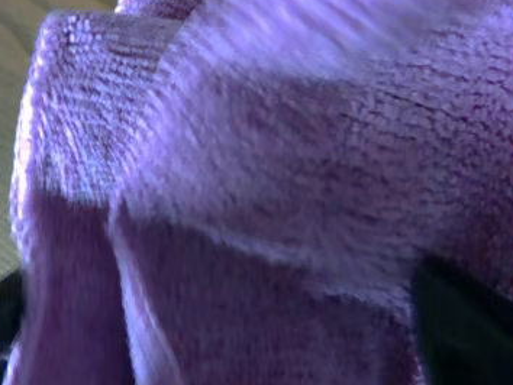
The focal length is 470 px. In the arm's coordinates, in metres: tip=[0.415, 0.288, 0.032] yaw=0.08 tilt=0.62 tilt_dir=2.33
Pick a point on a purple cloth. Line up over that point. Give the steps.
Purple cloth: pixel (323, 116)
Where the gripper would land: (228, 295)
Error right in the picture ~ 0.018 m
Error up in the picture ~ 0.037 m
Picture right, in the arm's axes = (cos(yaw), sin(yaw)) = (cos(0.08), sin(0.08)) = (0.997, 0.080)
Picture up, in the arm's axes = (-sin(yaw), cos(yaw)) = (-0.080, 0.997)
Move = error right * picture right + error up * picture up = 0.018 * (0.997, 0.080) + 0.037 * (-0.080, 0.997) = (0.015, 0.038) m
Goal = tip + move = (0.415, 0.288) + (0.015, 0.038) = (0.430, 0.326) m
Distance to move = sqrt(0.015**2 + 0.038**2) = 0.041 m
Lined up to begin with (within 0.02 m)? 0.041 >= 0.02, so no
